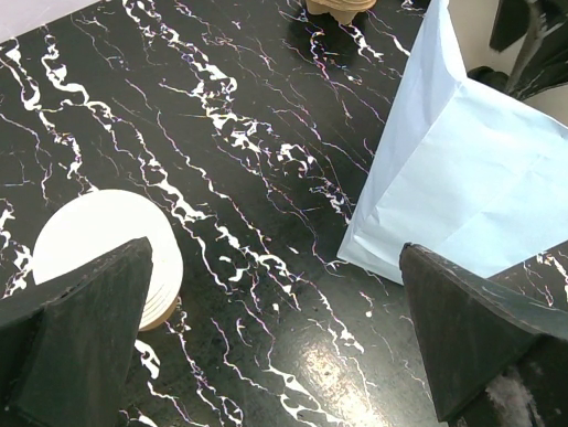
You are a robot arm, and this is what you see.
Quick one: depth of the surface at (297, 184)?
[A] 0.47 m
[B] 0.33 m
A
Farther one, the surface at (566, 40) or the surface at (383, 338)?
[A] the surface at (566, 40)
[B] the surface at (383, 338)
B
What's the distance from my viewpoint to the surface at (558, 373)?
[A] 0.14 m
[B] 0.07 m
B
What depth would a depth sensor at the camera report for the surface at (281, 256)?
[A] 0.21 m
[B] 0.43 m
B
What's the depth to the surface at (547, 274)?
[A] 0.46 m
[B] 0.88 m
A
